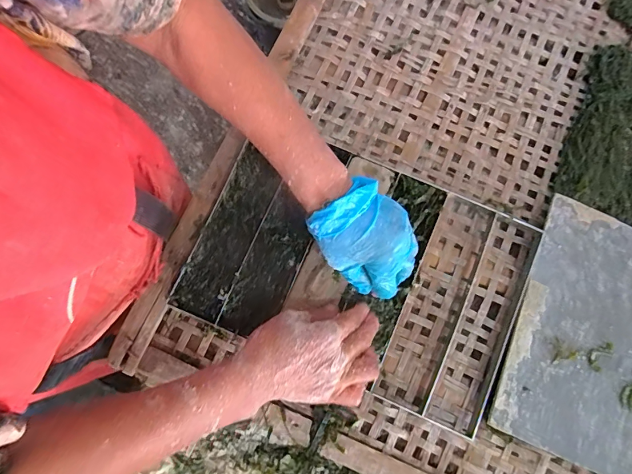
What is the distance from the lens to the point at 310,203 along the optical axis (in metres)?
0.36

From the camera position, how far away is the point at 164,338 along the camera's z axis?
0.46 m

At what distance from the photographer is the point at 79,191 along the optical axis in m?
0.23

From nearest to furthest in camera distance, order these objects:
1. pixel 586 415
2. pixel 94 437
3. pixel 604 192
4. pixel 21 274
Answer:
pixel 21 274
pixel 94 437
pixel 586 415
pixel 604 192

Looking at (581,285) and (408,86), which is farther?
(408,86)

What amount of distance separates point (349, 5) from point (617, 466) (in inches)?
25.35

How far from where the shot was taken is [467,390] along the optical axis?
1.478 feet

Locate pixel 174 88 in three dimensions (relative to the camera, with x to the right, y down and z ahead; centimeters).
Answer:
(-47.8, -50.1, 135.1)

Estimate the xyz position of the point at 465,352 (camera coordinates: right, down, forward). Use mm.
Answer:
(171, 132, 457)

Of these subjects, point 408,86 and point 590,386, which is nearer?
point 590,386

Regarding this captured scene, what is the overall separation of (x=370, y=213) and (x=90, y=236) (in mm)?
223

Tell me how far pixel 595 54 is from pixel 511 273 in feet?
1.09

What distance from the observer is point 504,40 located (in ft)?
1.83

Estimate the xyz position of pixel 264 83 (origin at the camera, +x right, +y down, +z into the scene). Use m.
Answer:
(-0.043, -0.129, 0.335)

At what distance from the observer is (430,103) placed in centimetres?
52.1

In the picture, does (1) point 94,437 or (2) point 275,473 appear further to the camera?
(2) point 275,473

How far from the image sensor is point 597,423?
428 mm

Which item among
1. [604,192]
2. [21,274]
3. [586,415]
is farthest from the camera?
[604,192]

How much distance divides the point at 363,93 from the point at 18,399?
0.47m

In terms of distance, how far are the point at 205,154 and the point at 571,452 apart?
1.22 meters

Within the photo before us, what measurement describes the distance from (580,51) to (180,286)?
61.3 centimetres

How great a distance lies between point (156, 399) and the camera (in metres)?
0.32

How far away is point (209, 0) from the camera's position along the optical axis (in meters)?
0.31
